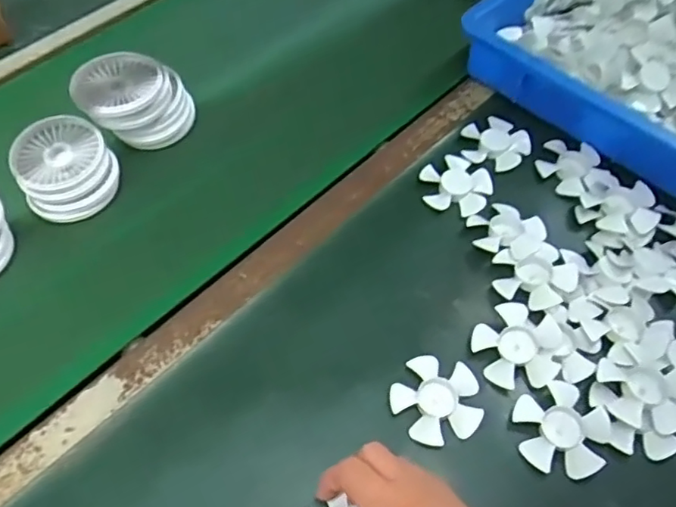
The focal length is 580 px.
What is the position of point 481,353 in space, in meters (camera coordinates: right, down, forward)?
(0.120, 0.084, 0.485)

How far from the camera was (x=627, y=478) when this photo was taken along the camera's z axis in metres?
0.435

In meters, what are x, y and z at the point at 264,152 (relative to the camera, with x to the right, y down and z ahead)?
(-0.084, -0.115, 0.658)

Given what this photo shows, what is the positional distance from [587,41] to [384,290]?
1.358 ft

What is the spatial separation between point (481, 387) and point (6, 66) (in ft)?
2.158

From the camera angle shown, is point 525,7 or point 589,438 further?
point 525,7

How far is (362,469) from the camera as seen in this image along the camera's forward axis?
1.247 ft

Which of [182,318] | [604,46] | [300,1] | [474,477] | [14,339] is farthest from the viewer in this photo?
[300,1]

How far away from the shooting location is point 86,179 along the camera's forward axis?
0.565m

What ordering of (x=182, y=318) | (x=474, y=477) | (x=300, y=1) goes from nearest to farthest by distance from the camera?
(x=474, y=477) < (x=182, y=318) < (x=300, y=1)

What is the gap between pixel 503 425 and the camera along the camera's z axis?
1.491 ft

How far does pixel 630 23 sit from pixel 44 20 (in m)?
0.749

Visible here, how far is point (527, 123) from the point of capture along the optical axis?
0.624 meters

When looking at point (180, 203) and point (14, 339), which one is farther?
point (180, 203)

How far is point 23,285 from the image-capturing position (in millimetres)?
599

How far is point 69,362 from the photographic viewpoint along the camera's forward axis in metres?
0.617

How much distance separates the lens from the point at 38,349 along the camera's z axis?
604 mm

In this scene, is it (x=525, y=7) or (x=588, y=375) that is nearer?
(x=588, y=375)

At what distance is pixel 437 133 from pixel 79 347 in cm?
45.3

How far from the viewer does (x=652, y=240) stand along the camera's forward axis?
547mm

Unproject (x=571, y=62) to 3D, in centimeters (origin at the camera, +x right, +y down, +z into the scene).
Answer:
(25.5, -20.9, 63.1)

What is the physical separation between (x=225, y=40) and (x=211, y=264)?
352 mm
